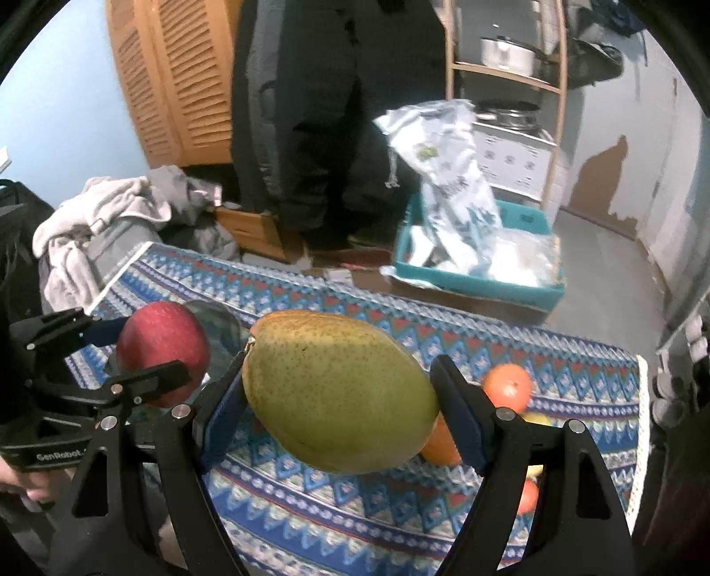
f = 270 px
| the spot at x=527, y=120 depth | 20.1 in |
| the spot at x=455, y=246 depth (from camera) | 20.1 in |
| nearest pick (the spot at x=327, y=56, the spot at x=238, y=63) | the spot at x=327, y=56 |
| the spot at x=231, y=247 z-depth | 40.7 in |
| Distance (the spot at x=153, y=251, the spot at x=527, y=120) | 41.3 in |
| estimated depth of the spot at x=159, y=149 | 34.0 in |
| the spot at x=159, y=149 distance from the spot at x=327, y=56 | 35.5 in |
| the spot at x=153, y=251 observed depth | 22.7 in |
